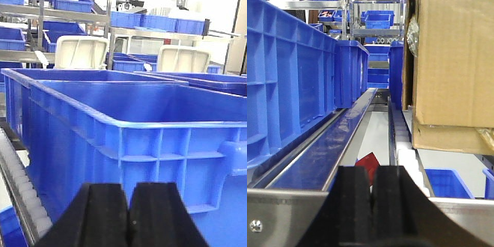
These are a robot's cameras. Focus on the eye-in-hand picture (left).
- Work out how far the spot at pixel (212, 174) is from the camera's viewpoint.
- 35.5 cm.
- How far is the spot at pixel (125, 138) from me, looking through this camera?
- 31.3 cm.
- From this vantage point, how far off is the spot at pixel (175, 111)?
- 79.5 cm.
